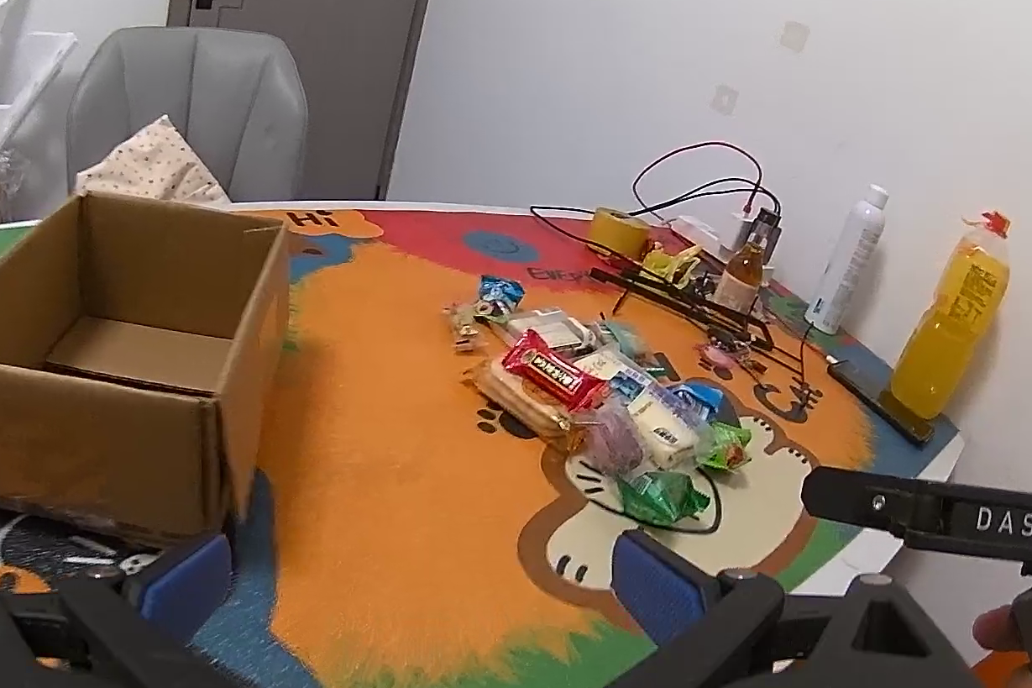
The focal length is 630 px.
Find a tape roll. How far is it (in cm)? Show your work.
Pixel: (613, 229)
Edge pixels: (590, 221), (646, 243)
Size in pixels = √((646 − 590)² + (243 − 221)²) = 60 px
Actual size ≈ 8.1 cm
Depth = focal length × actual size ÷ size in pixels = 630 × 8.1 ÷ 60 = 85.0 cm
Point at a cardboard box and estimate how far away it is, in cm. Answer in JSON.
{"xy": [114, 412], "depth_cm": 23.5}
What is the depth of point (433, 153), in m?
2.037
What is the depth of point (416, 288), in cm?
59.8
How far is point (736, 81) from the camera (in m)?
0.996
